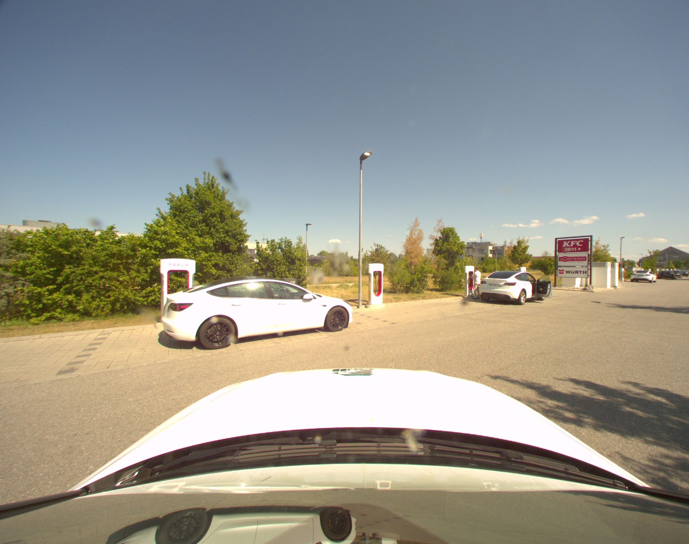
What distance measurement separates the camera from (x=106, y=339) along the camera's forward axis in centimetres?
577

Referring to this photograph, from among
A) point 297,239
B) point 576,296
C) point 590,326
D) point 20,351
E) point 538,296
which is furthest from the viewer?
point 297,239

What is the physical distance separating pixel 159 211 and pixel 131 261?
316 cm

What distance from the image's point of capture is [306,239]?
21.8 meters

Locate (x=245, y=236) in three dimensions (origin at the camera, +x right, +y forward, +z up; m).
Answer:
(-5.03, 12.46, 1.62)

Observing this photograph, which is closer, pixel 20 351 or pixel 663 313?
pixel 20 351

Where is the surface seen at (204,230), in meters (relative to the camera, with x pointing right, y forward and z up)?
(-6.24, 11.10, 1.70)

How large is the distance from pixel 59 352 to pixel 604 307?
17.8 meters

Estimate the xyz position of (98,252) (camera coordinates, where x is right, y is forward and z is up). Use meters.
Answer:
(-7.69, 7.89, 0.54)

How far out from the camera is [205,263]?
9612 millimetres

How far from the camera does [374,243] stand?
42.0m

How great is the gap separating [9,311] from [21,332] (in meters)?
2.07

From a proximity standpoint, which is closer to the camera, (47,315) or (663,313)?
(47,315)

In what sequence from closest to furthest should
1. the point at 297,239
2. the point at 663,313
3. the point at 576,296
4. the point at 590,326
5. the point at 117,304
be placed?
the point at 590,326 < the point at 117,304 < the point at 663,313 < the point at 576,296 < the point at 297,239

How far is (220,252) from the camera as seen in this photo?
1183cm

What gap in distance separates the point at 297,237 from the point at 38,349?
29.7m

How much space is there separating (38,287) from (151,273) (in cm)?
245

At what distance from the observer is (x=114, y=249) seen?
771 cm

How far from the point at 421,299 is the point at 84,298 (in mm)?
12743

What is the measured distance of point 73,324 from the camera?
6972 mm

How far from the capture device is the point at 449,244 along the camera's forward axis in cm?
2378

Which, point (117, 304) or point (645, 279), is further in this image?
point (645, 279)

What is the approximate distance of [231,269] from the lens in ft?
40.0
